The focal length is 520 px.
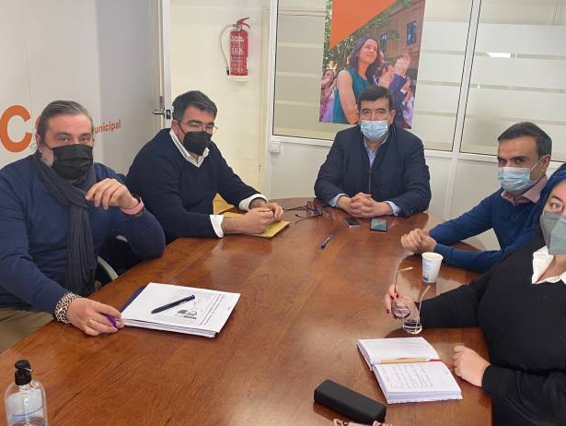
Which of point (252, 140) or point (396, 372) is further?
point (252, 140)

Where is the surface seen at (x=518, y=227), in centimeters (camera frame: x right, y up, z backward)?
(93, -6, -207)

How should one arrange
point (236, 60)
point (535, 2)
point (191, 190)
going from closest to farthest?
point (191, 190) < point (535, 2) < point (236, 60)

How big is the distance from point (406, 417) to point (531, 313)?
0.44 metres

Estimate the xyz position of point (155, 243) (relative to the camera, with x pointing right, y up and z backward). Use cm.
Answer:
(-46, -11, -188)

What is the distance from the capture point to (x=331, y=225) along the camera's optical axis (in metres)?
2.39

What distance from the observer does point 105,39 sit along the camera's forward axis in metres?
3.42

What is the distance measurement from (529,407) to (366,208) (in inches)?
54.9

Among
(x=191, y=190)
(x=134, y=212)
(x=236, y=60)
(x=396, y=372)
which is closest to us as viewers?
(x=396, y=372)

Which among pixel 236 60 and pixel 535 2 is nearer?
pixel 535 2

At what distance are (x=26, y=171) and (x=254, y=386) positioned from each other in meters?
1.12

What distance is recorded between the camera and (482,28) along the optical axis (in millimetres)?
3440

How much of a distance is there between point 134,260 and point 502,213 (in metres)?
1.53

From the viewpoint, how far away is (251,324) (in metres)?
1.46

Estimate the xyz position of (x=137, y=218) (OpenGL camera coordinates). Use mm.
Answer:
(-521, -21, -1865)

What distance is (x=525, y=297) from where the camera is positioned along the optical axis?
1.34 m

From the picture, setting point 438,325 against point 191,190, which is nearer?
point 438,325

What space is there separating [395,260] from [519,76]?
213 cm

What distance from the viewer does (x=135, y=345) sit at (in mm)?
1330

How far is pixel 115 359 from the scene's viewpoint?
1.27m

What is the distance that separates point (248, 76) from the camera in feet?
15.8

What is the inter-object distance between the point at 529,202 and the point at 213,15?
3579mm

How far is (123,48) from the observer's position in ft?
11.9
